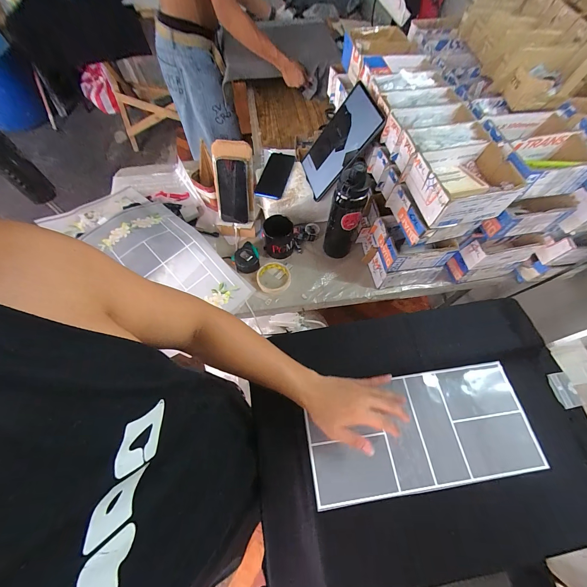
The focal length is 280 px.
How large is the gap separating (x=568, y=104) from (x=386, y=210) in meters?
0.451

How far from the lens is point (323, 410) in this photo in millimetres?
437

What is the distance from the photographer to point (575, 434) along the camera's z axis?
500mm

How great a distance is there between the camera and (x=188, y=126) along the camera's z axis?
145.7 cm

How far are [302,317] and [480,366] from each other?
0.450 meters

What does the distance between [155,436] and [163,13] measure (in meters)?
1.625

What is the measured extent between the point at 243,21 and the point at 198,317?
121.8cm

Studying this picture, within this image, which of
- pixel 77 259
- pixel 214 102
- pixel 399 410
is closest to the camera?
pixel 77 259

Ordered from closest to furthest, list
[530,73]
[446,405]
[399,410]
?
[399,410] < [446,405] < [530,73]

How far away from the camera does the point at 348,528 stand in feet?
1.410

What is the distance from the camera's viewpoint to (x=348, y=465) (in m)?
0.461

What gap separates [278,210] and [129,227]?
1.395 ft

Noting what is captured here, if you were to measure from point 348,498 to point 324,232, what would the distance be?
2.120ft

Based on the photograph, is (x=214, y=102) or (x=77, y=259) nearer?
(x=77, y=259)

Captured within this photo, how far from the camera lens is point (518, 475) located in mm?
460

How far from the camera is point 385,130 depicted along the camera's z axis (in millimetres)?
632

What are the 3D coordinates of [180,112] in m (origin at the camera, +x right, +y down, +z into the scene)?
(-0.568, -0.912, 1.387)

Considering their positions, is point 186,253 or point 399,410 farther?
point 186,253

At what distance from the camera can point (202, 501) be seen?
30.1cm

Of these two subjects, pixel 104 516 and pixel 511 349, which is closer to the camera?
pixel 104 516

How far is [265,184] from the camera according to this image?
0.855 meters

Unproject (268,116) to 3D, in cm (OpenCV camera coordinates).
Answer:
(-10.6, -76.4, 118.9)

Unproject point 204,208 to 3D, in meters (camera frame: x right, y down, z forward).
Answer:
(-0.301, -0.289, 0.931)
